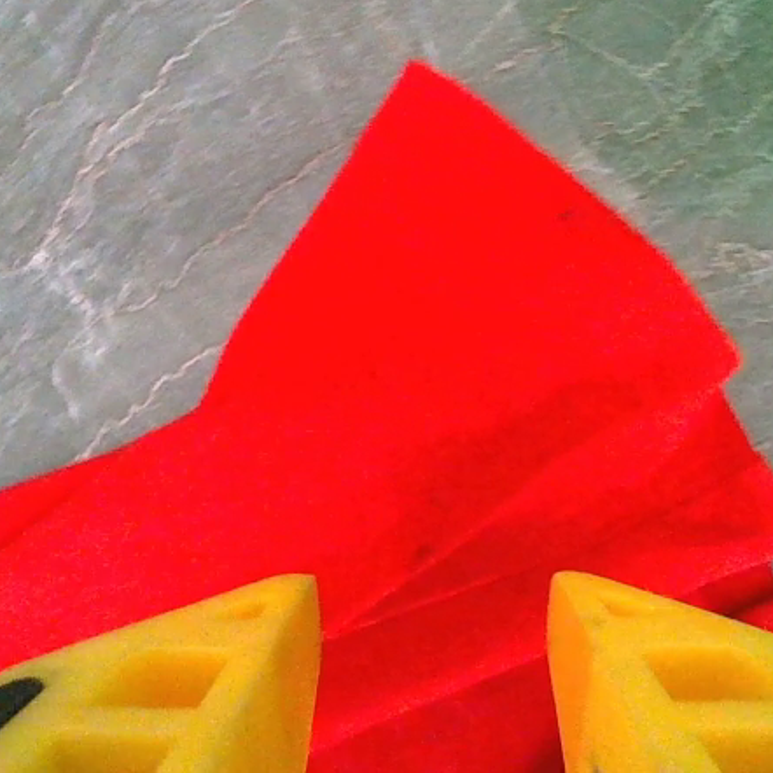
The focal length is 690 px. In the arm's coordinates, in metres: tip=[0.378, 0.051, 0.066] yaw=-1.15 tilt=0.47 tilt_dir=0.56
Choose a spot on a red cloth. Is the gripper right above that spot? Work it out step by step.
Red cloth: pixel (466, 404)
Going straight down, the gripper lands at: (448, 530)
Error right in the picture: about 0.003 m
Error up in the picture: about 0.025 m
Picture right, in the arm's axes = (cos(yaw), sin(yaw)) = (cos(-1.15), sin(-1.15)) = (0.408, -0.913)
Picture up, in the arm's axes = (-sin(yaw), cos(yaw)) = (0.913, 0.408)
Move = error right * picture right + error up * picture up = 0.003 * (0.408, -0.913) + 0.025 * (0.913, 0.408) = (0.024, 0.007) m
New position = tip + move = (0.378, 0.051) + (0.024, 0.007) = (0.402, 0.058) m
Length of the move = sqrt(0.024^2 + 0.007^2) = 0.025 m
Lined up (within 0.02 m)? 0.025 >= 0.02, so no
